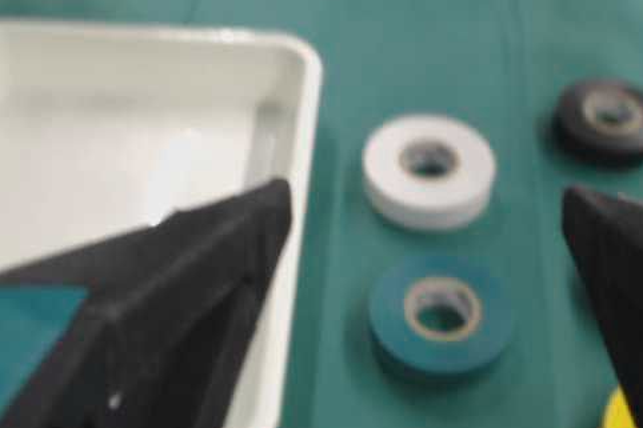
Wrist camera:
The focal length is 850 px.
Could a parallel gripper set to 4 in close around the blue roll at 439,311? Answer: Yes.
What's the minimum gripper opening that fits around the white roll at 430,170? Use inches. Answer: Approximately 2.9 in.
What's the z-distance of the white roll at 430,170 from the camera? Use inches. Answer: Approximately 20.1 in.
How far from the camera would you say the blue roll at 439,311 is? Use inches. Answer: Approximately 17.3 in.
